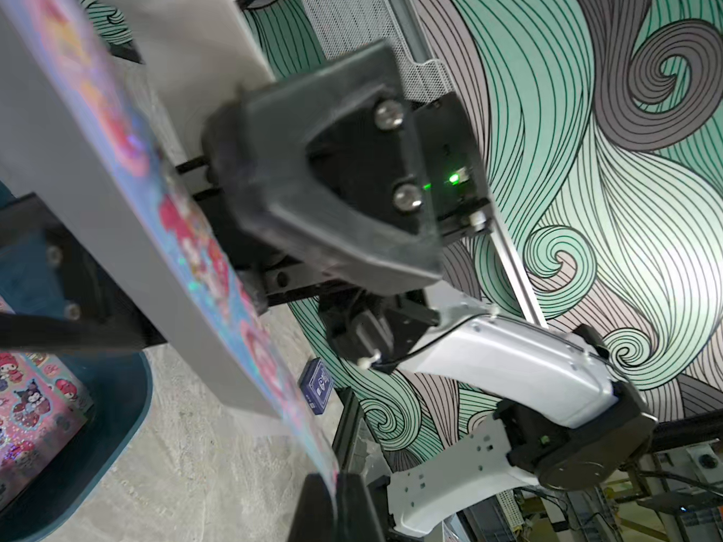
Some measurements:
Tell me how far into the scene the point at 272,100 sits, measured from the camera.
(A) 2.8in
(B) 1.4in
(A)
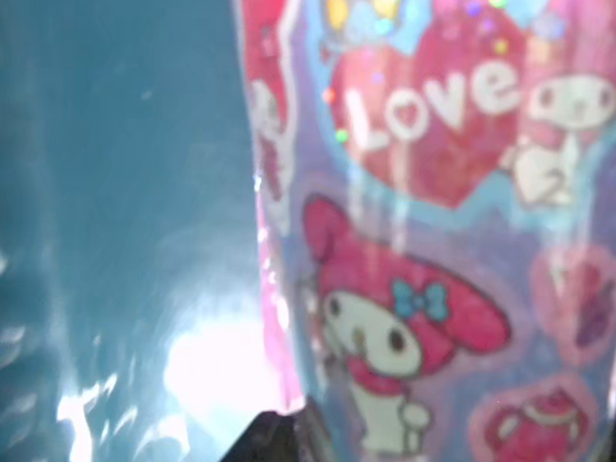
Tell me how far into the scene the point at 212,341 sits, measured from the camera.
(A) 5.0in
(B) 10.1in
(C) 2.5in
(A)
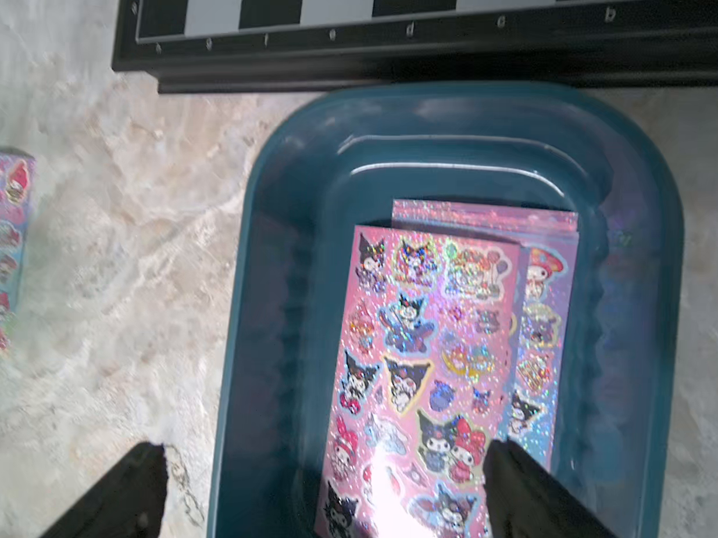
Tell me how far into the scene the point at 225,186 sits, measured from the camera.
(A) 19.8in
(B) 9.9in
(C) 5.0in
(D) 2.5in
(B)
